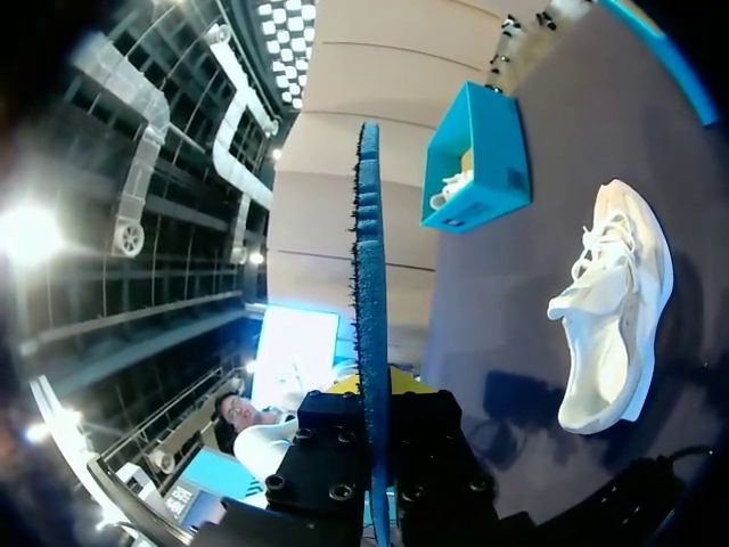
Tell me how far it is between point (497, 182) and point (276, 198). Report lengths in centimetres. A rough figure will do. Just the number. 184
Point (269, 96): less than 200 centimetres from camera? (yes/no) No
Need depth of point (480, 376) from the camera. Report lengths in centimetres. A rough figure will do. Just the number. 52
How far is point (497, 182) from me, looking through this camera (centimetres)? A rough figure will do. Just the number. 39
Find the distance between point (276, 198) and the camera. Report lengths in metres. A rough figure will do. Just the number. 1.79
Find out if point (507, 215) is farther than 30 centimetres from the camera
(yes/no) Yes
